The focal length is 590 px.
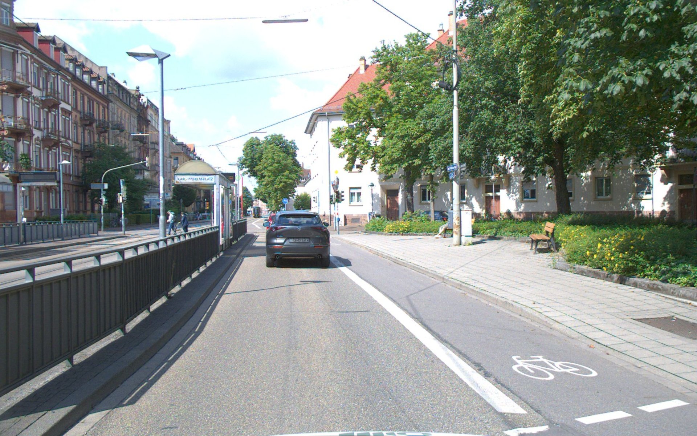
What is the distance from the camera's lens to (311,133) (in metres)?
64.8

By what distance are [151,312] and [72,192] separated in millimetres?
62153

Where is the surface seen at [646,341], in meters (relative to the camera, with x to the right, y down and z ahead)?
(3.47, 1.44, 6.96)

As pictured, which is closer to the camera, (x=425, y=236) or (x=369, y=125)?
(x=425, y=236)

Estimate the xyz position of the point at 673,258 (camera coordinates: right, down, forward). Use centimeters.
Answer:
(553, 74, 1016)

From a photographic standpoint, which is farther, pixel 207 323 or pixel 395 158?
pixel 395 158

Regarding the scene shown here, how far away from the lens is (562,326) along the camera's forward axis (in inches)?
311

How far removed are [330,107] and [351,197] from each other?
27.9 feet

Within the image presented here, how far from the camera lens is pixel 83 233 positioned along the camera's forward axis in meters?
35.7

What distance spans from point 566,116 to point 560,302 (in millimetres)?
7556

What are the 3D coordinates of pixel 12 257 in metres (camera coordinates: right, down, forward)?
(-12.29, 1.48, 21.08)

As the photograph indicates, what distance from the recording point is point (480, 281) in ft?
39.6

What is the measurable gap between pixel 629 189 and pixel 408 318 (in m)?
38.4

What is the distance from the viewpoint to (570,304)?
916 cm

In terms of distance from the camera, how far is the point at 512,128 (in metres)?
23.4

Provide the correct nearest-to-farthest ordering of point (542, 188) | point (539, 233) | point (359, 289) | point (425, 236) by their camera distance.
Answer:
point (359, 289)
point (539, 233)
point (425, 236)
point (542, 188)

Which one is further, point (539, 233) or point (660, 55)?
point (539, 233)

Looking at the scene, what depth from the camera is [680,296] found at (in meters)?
9.23

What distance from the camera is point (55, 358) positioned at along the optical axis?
4965 millimetres

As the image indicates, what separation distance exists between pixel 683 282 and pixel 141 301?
8301mm

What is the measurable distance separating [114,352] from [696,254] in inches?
404

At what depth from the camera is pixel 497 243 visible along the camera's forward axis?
22090mm

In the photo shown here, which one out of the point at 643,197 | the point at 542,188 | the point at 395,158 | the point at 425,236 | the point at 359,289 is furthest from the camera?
the point at 542,188
